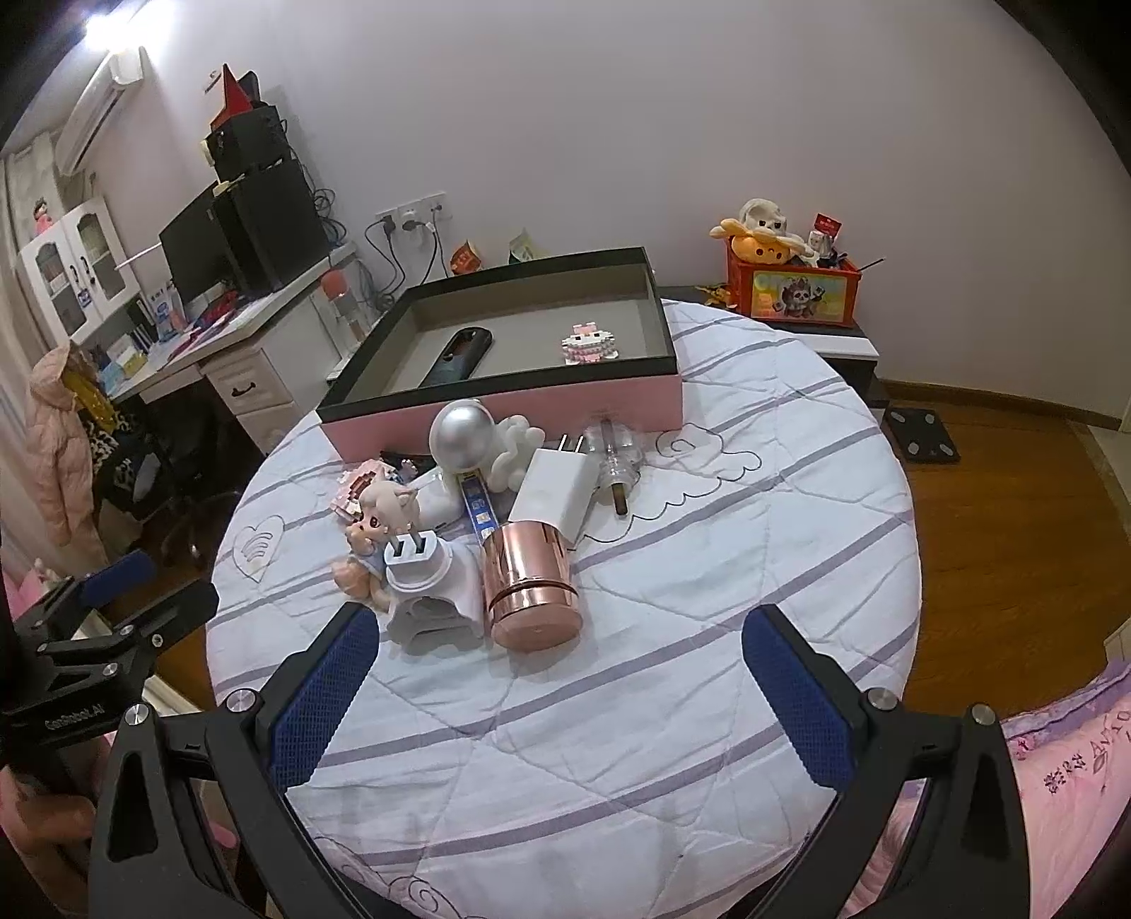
So if the silver ball at (461, 435) were to go to where the rose-gold cylinder at (528, 592) is, what's that move in the camera's left/right, up/down and forward/back?
Right 45 mm / down 79 mm / back 66 mm.

To get to the red toy crate at (763, 292), must the rose-gold cylinder at (528, 592) move right or left in the picture?
Right.

To get to the rose-gold cylinder at (528, 592), does the red toy crate at (763, 292) need to travel up or down in the frame?
Down.

Benchmarked against the red toy crate at (763, 292), is the rose-gold cylinder at (528, 592) farther or closer from the viewer's standpoint?
Closer.

is a 100 mm opening between the fingers too small for the rose-gold cylinder at (528, 592)? Reply YES or NO.
NO.

Would the silver ball at (461, 435) be narrow enough to fit between fingers spread 18 mm apart? Reply YES or NO.
NO.

